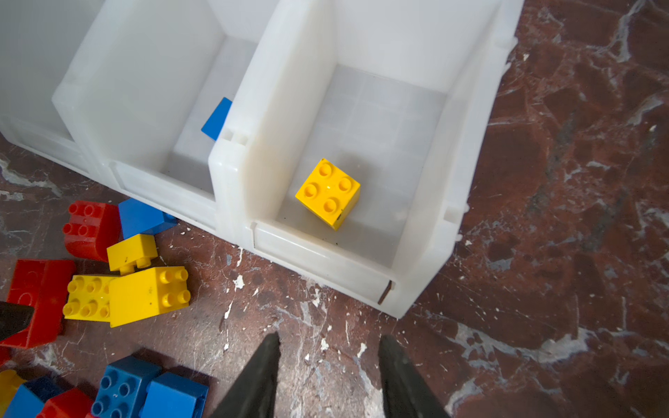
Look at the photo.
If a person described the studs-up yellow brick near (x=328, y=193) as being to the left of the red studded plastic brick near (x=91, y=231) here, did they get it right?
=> No
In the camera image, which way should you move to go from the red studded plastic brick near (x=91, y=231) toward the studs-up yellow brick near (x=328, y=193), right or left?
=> Right
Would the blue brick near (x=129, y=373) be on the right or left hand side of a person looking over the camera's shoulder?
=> Left
